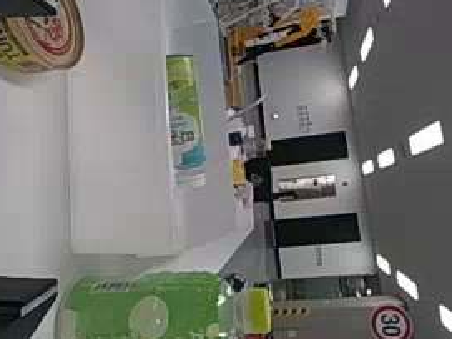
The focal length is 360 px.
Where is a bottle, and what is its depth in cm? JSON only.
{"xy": [165, 308], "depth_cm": 25.2}
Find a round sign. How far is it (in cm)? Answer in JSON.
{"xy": [391, 323], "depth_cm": 412.5}
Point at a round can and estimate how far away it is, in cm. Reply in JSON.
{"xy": [34, 44], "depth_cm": 23.4}
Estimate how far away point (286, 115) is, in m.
9.452
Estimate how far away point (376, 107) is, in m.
7.016
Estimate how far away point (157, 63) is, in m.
0.289
